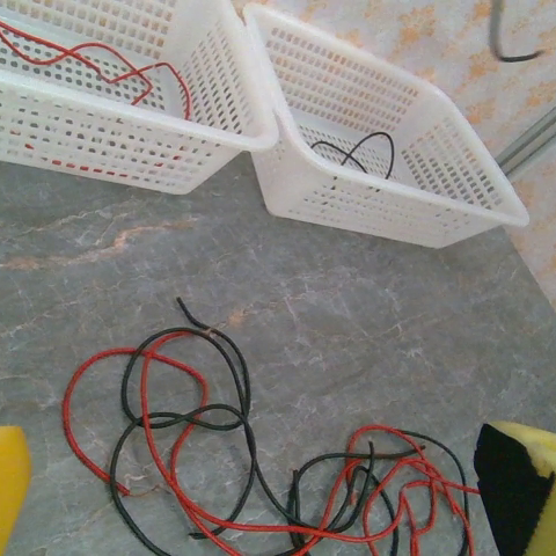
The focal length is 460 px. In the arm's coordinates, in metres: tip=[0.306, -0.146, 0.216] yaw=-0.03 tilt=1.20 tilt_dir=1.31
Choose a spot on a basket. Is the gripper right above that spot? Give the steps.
Basket: at (425, 207)
Spot straight below the gripper: below the picture
Error right in the picture: about 0.265 m
Error up in the picture: about 0.318 m
Picture right, in the arm's axes = (cos(yaw), sin(yaw)) = (cos(-0.03), sin(-0.03)) = (1.000, -0.030)
Picture up, in the arm's axes = (-sin(yaw), cos(yaw)) = (0.030, 1.000)
Move = error right * picture right + error up * picture up = 0.265 * (1.000, -0.030) + 0.318 * (0.030, 1.000) = (0.275, 0.310) m
New position = tip + move = (0.306, -0.146) + (0.275, 0.310) = (0.581, 0.164) m
Length of the move = sqrt(0.275^2 + 0.310^2) = 0.414 m
Lined up (within 0.02 m)? 0.414 >= 0.02, so no
